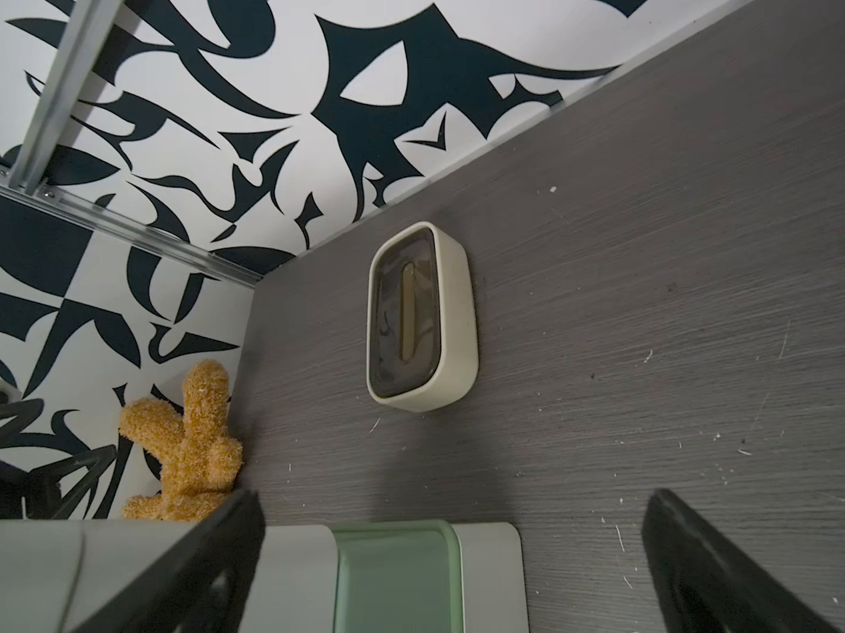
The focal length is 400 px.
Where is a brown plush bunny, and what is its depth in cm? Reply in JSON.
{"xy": [192, 446], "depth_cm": 65.1}
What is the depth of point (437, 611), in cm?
26.1
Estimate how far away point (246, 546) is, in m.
0.087
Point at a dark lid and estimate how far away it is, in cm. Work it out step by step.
Position in the image: (405, 338)
Edge pixels: (405, 237), (405, 392)
Span in the image = 392 - 237 = 155 px
Actual span ≈ 18.0 cm
Depth = focal length * actual span / span in the image = 400 * 18.0 / 155 = 46.5 cm
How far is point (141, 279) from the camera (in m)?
0.776
